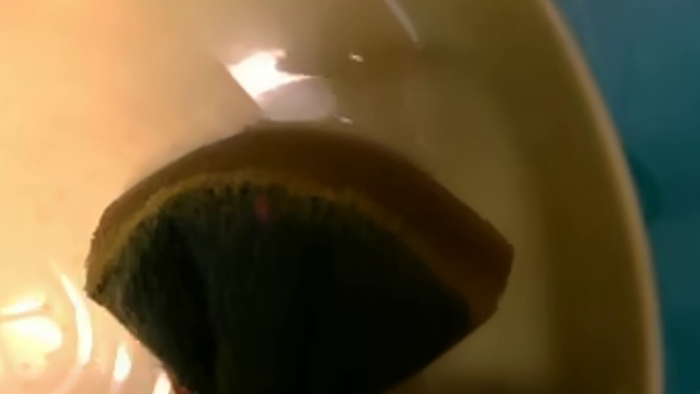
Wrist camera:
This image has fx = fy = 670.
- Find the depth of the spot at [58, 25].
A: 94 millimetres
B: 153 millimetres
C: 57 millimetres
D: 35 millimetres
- A
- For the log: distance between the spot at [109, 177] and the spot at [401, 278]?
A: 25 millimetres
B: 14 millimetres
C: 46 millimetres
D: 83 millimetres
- C
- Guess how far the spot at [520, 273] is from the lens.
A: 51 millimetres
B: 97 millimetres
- B
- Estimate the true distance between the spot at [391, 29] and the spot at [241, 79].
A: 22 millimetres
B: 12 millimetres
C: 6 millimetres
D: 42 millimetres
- A
